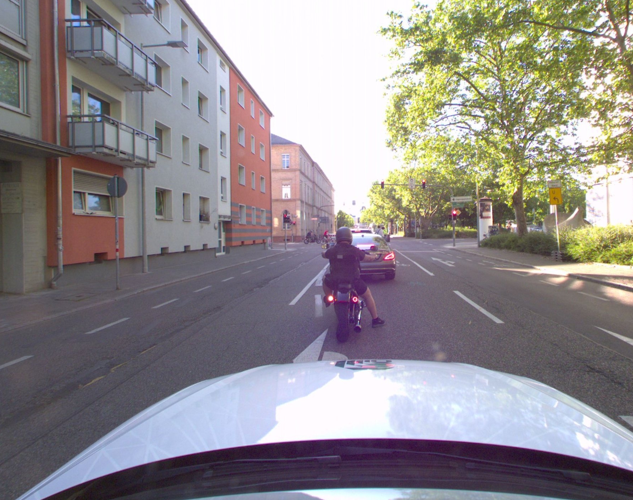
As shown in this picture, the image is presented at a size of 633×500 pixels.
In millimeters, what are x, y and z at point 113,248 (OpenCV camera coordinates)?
(-6752, -101, 12744)

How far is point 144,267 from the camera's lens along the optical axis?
46.1 ft

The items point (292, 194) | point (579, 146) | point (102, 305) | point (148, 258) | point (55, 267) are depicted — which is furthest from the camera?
point (292, 194)

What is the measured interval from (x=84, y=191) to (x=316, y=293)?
852cm

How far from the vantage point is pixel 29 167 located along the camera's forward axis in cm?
998

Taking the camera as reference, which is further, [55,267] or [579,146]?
[579,146]

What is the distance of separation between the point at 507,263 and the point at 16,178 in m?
17.0

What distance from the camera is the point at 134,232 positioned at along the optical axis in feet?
45.3

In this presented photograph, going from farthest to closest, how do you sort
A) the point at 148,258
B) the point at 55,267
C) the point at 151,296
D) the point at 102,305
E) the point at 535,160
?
the point at 535,160
the point at 148,258
the point at 55,267
the point at 151,296
the point at 102,305

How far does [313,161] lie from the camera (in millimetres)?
59034

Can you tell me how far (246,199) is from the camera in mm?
25782

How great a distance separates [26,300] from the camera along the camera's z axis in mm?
9367

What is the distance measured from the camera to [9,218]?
9923 mm

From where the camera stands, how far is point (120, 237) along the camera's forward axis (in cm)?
1305

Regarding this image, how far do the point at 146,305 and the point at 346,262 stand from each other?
556 cm

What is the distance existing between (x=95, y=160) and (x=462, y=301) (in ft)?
38.7

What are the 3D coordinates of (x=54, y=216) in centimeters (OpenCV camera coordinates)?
(-711, -95, 1053)

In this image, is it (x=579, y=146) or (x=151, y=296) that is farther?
(x=579, y=146)

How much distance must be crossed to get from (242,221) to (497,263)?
17.5 metres

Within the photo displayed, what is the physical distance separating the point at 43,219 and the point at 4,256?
1.20 m

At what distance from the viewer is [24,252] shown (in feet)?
32.6

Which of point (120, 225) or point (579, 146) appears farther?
point (579, 146)

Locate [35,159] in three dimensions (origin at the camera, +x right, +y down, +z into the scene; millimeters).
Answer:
(-7362, -2424, 10087)
